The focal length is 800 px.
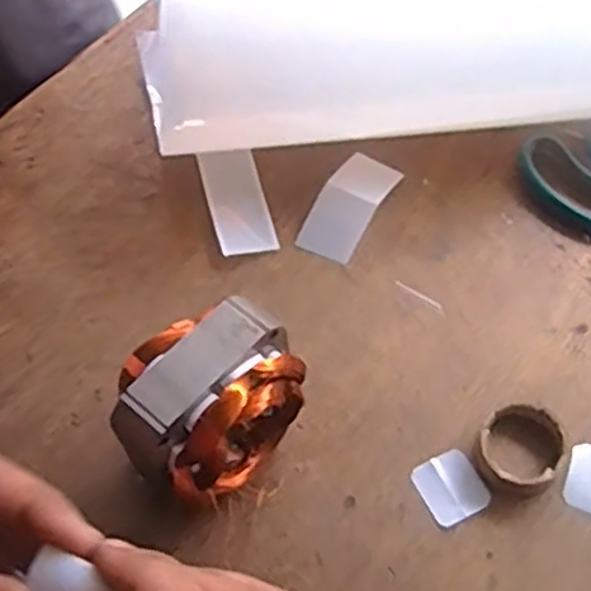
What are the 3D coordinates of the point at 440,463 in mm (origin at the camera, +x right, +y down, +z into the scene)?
(70, 81, 379)

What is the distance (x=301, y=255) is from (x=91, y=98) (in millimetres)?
184

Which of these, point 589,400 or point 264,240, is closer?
point 589,400

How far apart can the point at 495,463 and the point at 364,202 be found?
165 millimetres

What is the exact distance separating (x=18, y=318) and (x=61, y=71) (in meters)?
0.19

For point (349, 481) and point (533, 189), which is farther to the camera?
point (533, 189)

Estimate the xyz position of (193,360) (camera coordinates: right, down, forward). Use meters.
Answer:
(-0.041, 0.027, 0.329)

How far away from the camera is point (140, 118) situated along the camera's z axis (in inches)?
19.92

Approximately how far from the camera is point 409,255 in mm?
445

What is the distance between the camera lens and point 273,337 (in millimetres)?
343

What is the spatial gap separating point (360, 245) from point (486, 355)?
0.310ft

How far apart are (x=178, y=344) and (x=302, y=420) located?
0.09 metres

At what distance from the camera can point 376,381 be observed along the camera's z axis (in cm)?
40.7

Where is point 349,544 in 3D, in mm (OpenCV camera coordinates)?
(25, 114, 363)

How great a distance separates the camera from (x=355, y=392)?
0.40 m

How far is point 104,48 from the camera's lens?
54.6 centimetres

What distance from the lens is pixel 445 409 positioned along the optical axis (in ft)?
1.30

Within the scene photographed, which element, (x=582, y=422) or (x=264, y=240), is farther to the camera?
(x=264, y=240)

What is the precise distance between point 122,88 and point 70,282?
0.480 feet

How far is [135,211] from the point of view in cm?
47.5

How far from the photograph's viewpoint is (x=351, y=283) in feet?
1.44
